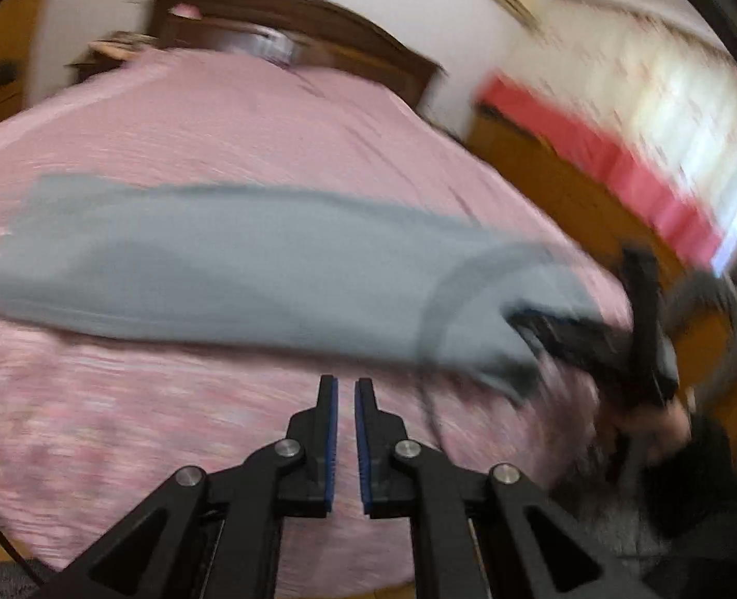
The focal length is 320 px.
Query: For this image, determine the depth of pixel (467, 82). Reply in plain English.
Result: It's roughly 2305 mm from the lens.
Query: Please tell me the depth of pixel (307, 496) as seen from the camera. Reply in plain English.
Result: Close to 69 mm.
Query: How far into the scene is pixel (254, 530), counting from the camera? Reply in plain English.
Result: About 53 mm from the camera.
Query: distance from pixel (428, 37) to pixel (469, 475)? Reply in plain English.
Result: About 2808 mm.
